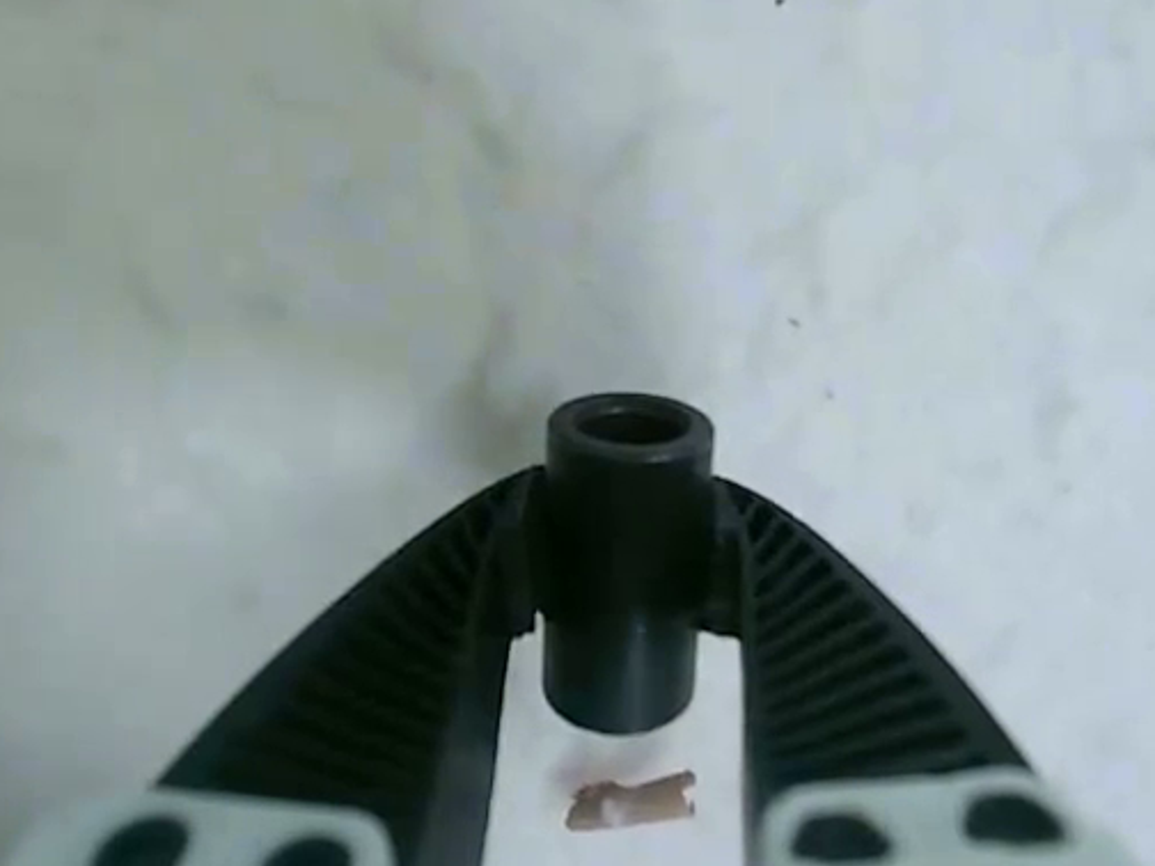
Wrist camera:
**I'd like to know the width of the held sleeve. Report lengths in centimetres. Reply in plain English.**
It measures about 1.9 cm.

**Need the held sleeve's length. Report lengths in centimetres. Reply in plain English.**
Around 4.1 cm, longest side.

